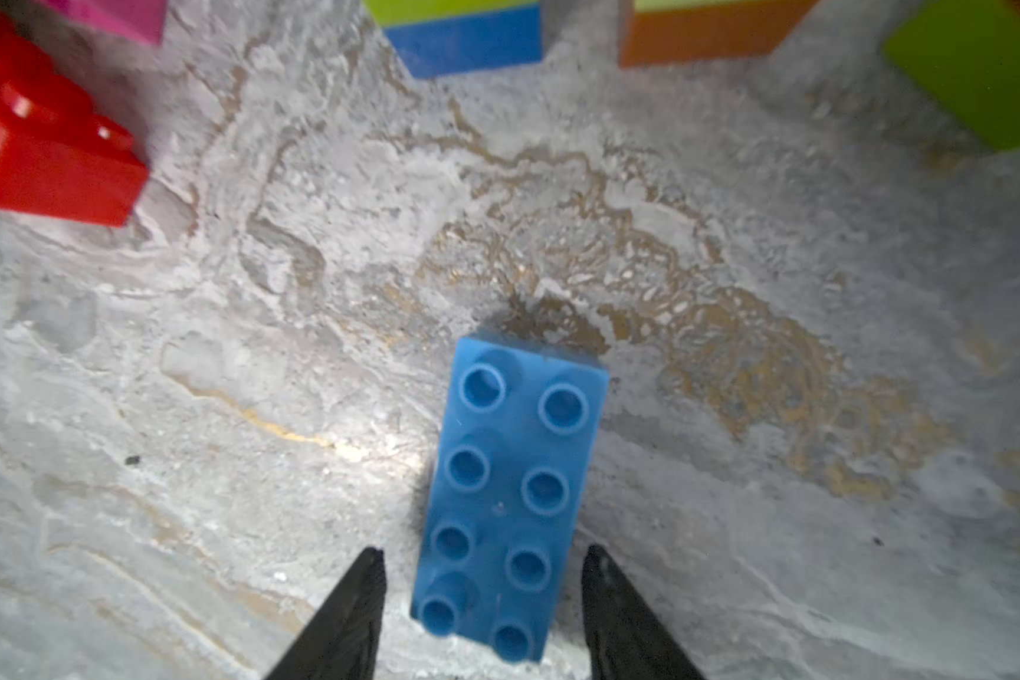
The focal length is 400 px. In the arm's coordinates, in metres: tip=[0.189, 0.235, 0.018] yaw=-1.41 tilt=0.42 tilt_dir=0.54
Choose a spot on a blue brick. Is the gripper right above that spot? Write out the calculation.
Blue brick: pixel (512, 489)
Spot straight below the gripper: (487, 571)
Gap right in the image ≈ 0.007 m
Gap up in the image ≈ 0.023 m
Image right, in the arm's axes = (cos(yaw), sin(yaw)) = (cos(-1.41), sin(-1.41)) = (0.160, -0.987)
Image up, in the arm's axes = (-sin(yaw), cos(yaw)) = (0.987, 0.160)
Move = gap right * image right + gap up * image up = 0.007 * (0.160, -0.987) + 0.023 * (0.987, 0.160) = (0.024, -0.003) m
New position = tip + move = (0.189, 0.235) + (0.024, -0.003) = (0.213, 0.232) m
Length of the move = sqrt(0.024^2 + (-0.003)^2) = 0.024 m
Lined up (within 0.02 m)? 0.024 >= 0.02, so no
